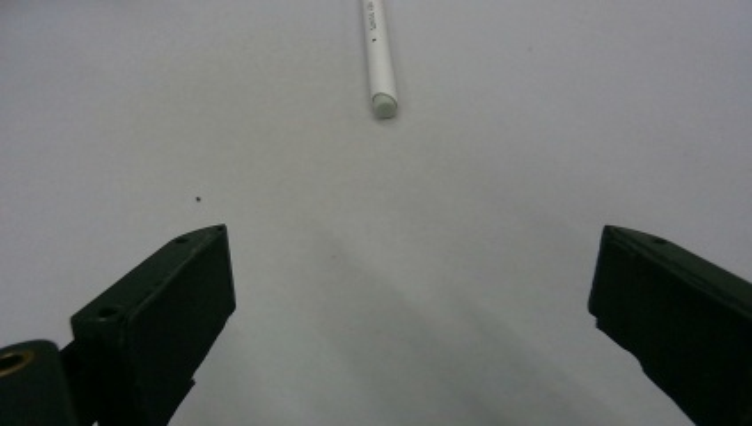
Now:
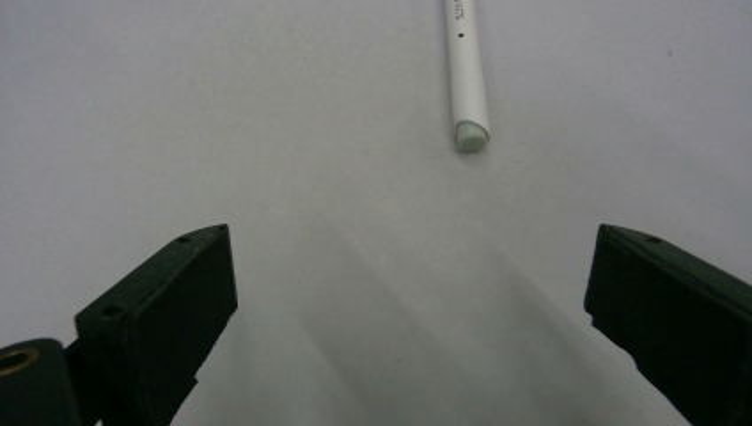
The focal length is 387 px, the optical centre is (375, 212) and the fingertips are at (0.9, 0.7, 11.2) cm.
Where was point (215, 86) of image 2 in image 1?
[186, 89]
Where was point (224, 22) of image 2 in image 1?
[191, 44]
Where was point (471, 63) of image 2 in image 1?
[382, 56]
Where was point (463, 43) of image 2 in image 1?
[376, 44]
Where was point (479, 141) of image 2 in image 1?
[390, 107]
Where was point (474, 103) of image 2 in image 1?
[385, 81]
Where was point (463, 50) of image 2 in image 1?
[376, 49]
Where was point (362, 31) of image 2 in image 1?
[301, 45]
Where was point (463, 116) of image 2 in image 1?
[377, 90]
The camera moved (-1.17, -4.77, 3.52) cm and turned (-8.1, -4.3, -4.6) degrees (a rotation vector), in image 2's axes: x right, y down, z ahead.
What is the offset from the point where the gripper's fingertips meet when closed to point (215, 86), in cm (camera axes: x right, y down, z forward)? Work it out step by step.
In image 1: (186, 89)
Lens distortion: small
With the camera's turn undone = (186, 89) rotated by (8.1, 4.3, 4.6) degrees = (224, 16)
Parallax in y = 16 − 86 = -70 px
Pixels from centre = 16 − 212 = -196 px
Depth = (focal length × move down − pixels from centre × move ahead) ÷ parallax = (387 × (-4.77) − (-196) × 3.52) ÷ (-70) = (-1845.99 − (-689.92)) ÷ (-70) = -1156.07 ÷ (-70) = 16.5 cm
Right of the camera = (x − centre x) × depth ÷ focal length = (215 − 375) × 16.5 ÷ 387 = -6.8 cm
Down from the camera = (y − centre y) × depth ÷ focal length = (86 − 212) × 16.5 ÷ 387 = -5.4 cm
From the fingertips = (right, down, depth) − fingertips = (-6.8, -5.4, 16.5) − (0.9, 0.7, 11.2) = (-7.7, -6.1, 5.3) cm
If I closed now, would that point be between the fingertips? no
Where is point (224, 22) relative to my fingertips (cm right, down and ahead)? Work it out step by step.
In image 1: (191, 44)
Lens distortion: small
With the camera's turn undone = (191, 44) rotated by (8.1, 4.3, 4.6) degrees = (230, -33)
Parallax in y = -33 − 22 = -55 px
Pixels from centre = -33 − 212 = -245 px
Depth = (focal length × move down − pixels from centre × move ahead) ÷ parallax = (387 × (-4.77) − (-245) × 3.52) ÷ (-55) = (-1845.99 − (-862.4)) ÷ (-55) = -983.59 ÷ (-55) = 17.9 cm
Right of the camera = (x − centre x) × depth ÷ focal length = (224 − 375) × 17.9 ÷ 387 = -7.0 cm
Down from the camera = (y − centre y) × depth ÷ focal length = (22 − 212) × 17.9 ÷ 387 = -8.8 cm
From the fingertips = (right, down, depth) − fingertips = (-7.0, -8.8, 17.9) − (0.9, 0.7, 11.2) = (-7.9, -9.5, 6.7) cm
If I closed now, would that point be between the fingertips? no
